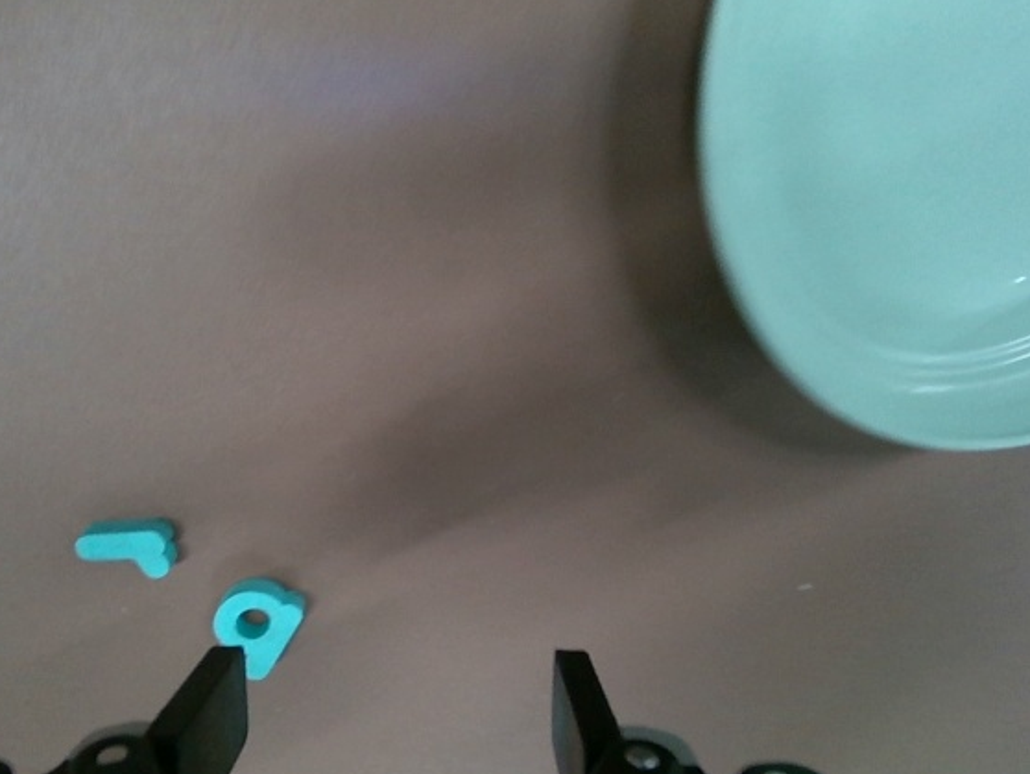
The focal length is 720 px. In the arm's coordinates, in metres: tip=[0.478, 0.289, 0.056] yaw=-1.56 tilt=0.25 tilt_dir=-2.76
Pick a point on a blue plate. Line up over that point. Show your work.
Blue plate: pixel (866, 122)
Where the gripper would land: (395, 540)
Offset right in the image ~ 0.129 m
Offset up in the image ~ 0.122 m
Image right, in the arm's axes = (cos(yaw), sin(yaw)) = (cos(-1.56), sin(-1.56)) = (0.011, -1.000)
Image up, in the arm's axes = (-sin(yaw), cos(yaw)) = (1.000, 0.011)
Move = offset right * image right + offset up * image up = 0.129 * (0.011, -1.000) + 0.122 * (1.000, 0.011) = (0.123, -0.128) m
New position = tip + move = (0.478, 0.289) + (0.123, -0.128) = (0.601, 0.161) m
Length of the move = sqrt(0.123**2 + (-0.128)**2) = 0.178 m
Lined up already (within 0.02 m)? 0.178 >= 0.02, so no
